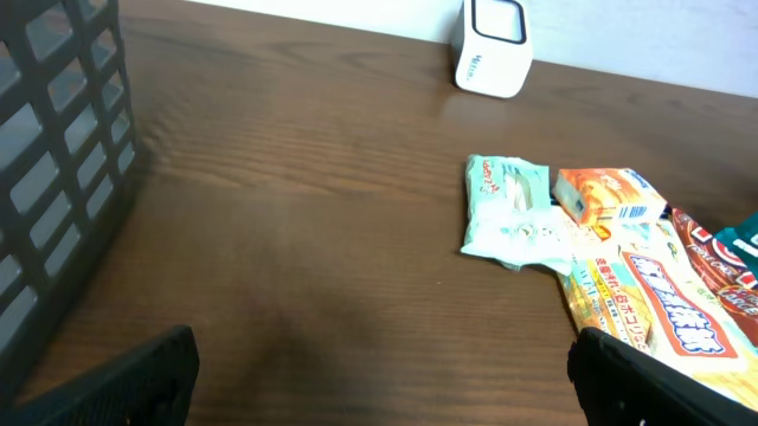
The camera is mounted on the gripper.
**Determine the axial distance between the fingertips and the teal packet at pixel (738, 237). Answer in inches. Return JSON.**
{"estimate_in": 9.0}

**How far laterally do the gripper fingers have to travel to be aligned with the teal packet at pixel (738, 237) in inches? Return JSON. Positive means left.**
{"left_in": -12.7}

